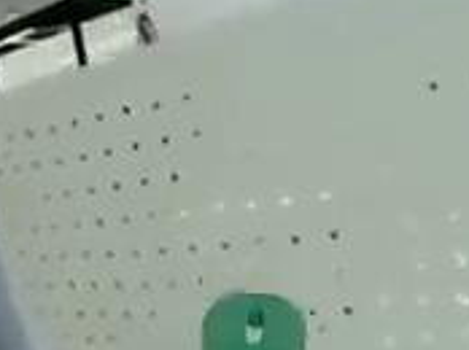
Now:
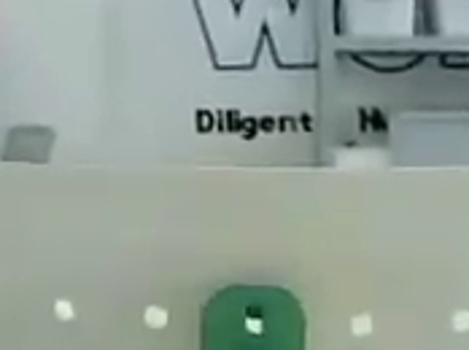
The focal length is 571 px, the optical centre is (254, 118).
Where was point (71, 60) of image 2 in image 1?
hidden
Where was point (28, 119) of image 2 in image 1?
hidden
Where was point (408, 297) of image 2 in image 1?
out of view
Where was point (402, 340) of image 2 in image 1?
out of view
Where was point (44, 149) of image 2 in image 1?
hidden
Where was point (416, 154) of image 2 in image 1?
out of view
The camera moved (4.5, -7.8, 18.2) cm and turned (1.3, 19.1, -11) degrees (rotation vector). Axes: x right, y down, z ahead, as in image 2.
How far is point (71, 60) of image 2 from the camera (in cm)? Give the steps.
Match in image 1: hidden, so can't triangulate
Depth by eye: about 236.1 cm
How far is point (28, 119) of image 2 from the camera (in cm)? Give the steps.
Match in image 1: hidden, so can't triangulate
Depth by eye: about 238.7 cm
